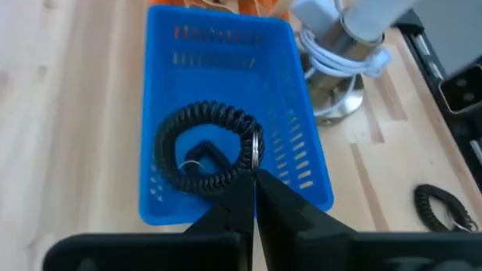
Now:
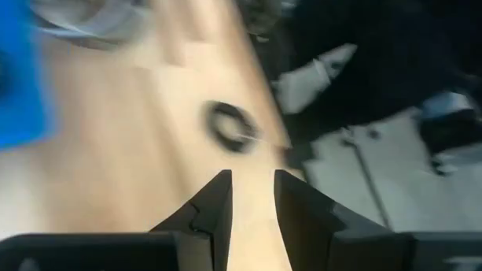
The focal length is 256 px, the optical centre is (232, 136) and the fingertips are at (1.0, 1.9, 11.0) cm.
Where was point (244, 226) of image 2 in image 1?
out of view
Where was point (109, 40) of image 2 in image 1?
[332, 119]
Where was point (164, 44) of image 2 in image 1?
[370, 121]
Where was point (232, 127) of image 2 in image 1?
[442, 212]
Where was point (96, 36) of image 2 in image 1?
[323, 116]
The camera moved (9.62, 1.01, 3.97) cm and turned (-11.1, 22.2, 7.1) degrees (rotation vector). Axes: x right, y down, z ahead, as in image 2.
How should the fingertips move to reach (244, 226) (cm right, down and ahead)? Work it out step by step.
In image 1: out of view, so can't triangulate
Depth by eye: about 23.6 cm
Right of the camera = (x - centre x) * depth / focal length = (244 - 232) * 23.6 / 256 = 1.1 cm
Down from the camera = (y - centre y) * depth / focal length = (226 - 136) * 23.6 / 256 = 8.3 cm
Offset = (right, down, depth) - fingertips = (1.1, 8.3, 23.6) - (1.0, 1.9, 11.0) = (0.1, 6.4, 12.6) cm
Between the fingers? no
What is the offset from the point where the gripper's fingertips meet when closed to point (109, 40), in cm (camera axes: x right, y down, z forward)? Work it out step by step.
In image 1: (332, 119)
Lens distortion: small
Corrected for the turn = (332, 119) rotated by (11.1, -22.2, -7.1) degrees = (224, 64)
Disparity in x = 224 - 109 = 115 px
Pixels from centre = 224 - 232 = -8 px
Depth = (focal length * move right - pixels from centre * move ahead) / disparity = (256 * 9.62 - (-8) * 3.97) / 115 = (2462.72 - (-31.76)) / 115 = 2494.48 / 115 = 21.7 cm
Right of the camera: about -10.6 cm
Down from the camera: about -8.2 cm
Offset = (right, down, depth) - fingertips = (-10.6, -8.2, 21.7) - (1.0, 1.9, 11.0) = (-11.6, -10.1, 10.7) cm
Between the fingers? no
